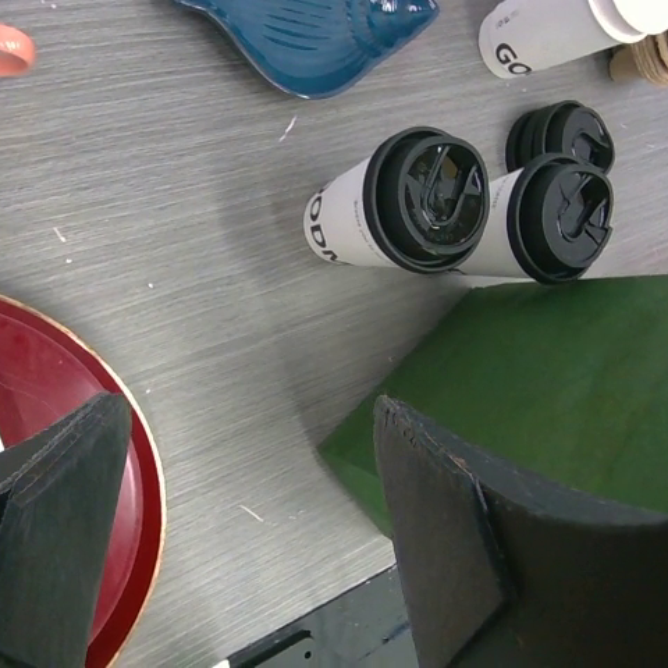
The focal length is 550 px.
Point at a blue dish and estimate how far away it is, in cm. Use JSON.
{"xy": [311, 48], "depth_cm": 40.5}
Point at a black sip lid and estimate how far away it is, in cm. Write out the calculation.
Location: (568, 128)
Opposite edges: (510, 135), (612, 138)
Apparent size = sqrt((612 - 510)^2 + (138 - 135)^2) = 102 px
True size ≈ 9.0 cm
Distance = focal length * true size / apparent size = 550 * 9.0 / 102 = 48.5 cm
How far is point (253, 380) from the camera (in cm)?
41.2
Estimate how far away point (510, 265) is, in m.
0.38
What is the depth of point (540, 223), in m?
0.35
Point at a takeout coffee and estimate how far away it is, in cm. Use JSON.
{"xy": [409, 208], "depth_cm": 31.4}
